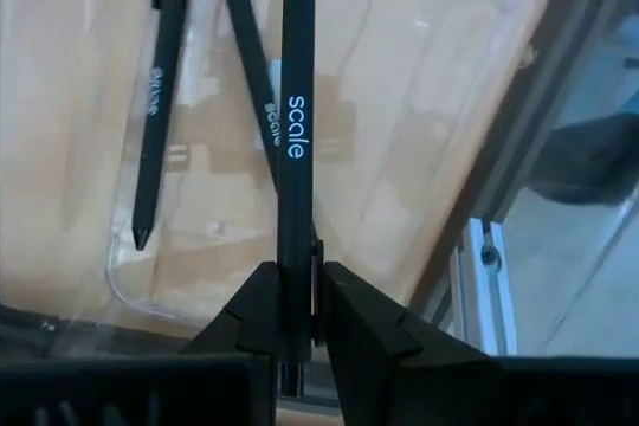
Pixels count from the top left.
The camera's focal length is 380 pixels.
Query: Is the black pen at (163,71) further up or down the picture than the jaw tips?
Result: up
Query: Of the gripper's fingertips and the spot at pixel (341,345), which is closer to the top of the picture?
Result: the gripper's fingertips
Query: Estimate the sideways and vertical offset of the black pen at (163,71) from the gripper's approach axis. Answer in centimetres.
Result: left by 5.2 / up by 5.8
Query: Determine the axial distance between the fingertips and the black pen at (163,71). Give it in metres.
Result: 0.071
